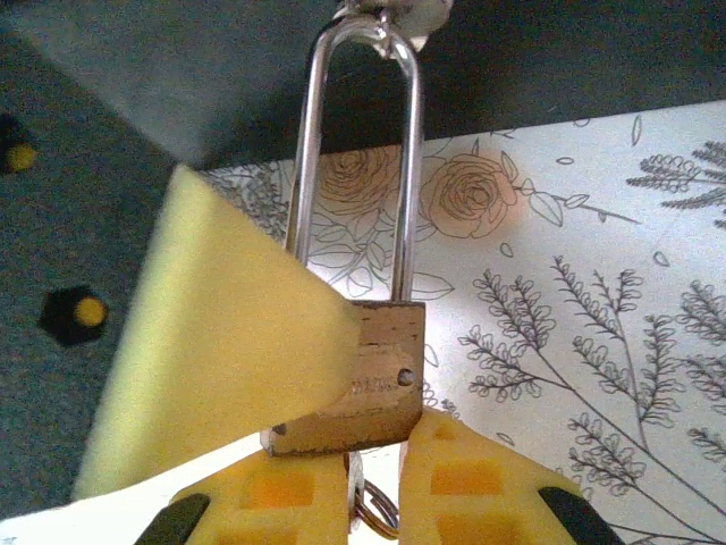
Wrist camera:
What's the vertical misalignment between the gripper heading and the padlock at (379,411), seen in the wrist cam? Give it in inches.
Up by 0.6 inches
